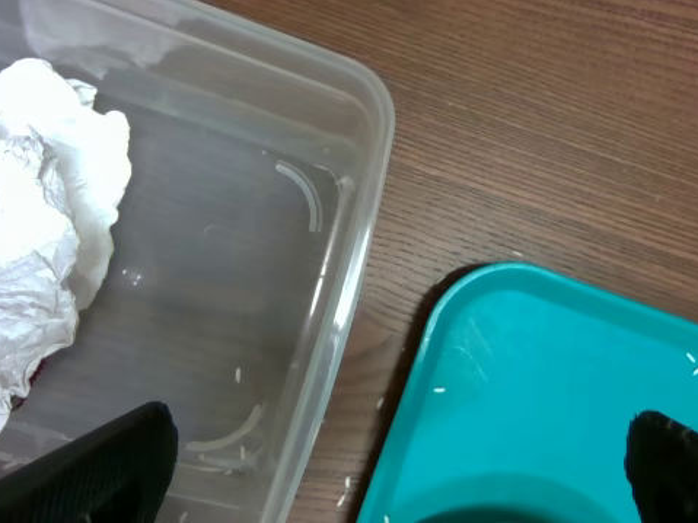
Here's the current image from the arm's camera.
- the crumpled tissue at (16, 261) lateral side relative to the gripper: Left
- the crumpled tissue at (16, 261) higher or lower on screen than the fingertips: Higher
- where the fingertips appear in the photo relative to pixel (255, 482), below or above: Above
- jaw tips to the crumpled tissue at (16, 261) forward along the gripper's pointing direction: 86 millimetres
